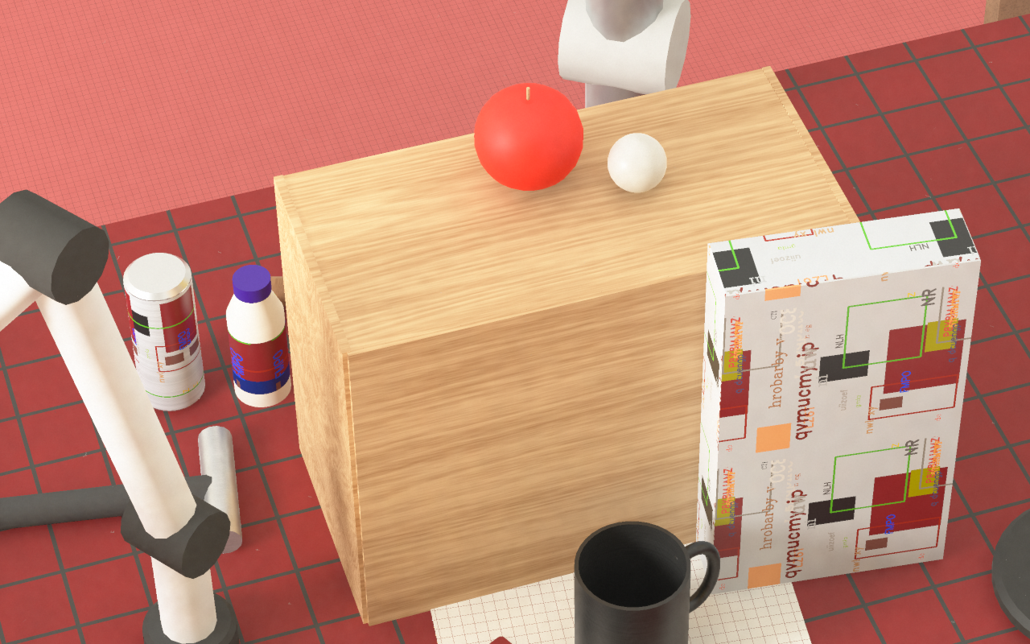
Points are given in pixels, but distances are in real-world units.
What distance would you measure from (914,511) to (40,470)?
68.8 cm

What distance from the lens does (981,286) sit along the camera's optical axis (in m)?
2.588

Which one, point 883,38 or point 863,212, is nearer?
point 863,212

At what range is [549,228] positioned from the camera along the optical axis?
2220mm

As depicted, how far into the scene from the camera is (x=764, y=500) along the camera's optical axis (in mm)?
2290

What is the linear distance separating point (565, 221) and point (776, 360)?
18.3cm

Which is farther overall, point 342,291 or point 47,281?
point 342,291

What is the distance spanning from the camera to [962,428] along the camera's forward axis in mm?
2475

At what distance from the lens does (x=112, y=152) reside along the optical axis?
405.8 centimetres

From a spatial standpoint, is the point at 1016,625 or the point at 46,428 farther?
the point at 46,428

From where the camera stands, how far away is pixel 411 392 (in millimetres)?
2179

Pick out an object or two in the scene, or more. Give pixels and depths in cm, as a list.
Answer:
- bottle (257, 339): 244.8 cm
- hammer (116, 497): 240.6 cm

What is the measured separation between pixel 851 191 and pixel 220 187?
1.496 metres

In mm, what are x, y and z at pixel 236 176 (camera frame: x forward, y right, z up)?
(4022, -361, 188)

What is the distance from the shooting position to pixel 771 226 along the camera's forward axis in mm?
2218

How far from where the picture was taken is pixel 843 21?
4.222 meters

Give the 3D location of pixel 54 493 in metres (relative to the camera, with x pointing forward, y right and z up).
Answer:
(2.408, -0.357, -0.133)
